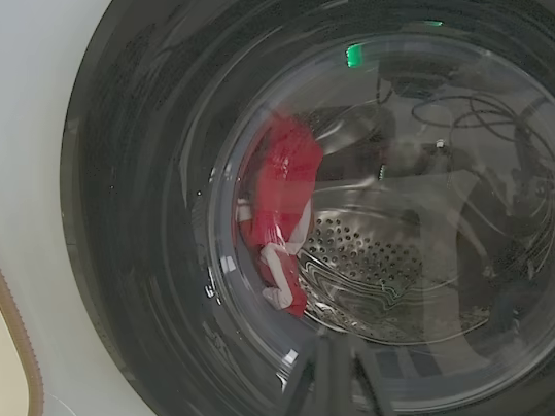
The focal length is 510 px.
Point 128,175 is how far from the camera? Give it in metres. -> 0.35 m
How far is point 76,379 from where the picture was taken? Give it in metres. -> 0.48 m
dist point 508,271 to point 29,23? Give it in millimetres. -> 385 mm
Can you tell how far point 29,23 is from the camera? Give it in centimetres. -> 37 cm
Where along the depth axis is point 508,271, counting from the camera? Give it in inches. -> 15 in
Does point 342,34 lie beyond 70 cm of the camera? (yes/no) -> No
